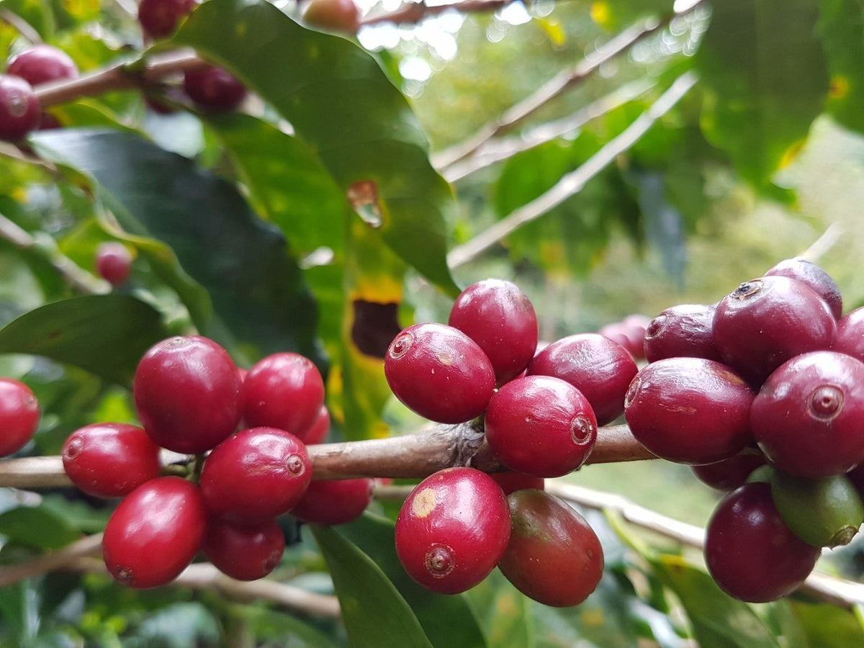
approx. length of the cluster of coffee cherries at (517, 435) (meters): 0.038
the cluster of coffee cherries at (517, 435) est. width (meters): 0.026
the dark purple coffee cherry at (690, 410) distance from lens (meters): 0.090
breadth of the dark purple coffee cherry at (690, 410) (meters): 0.014
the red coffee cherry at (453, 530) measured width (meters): 0.013
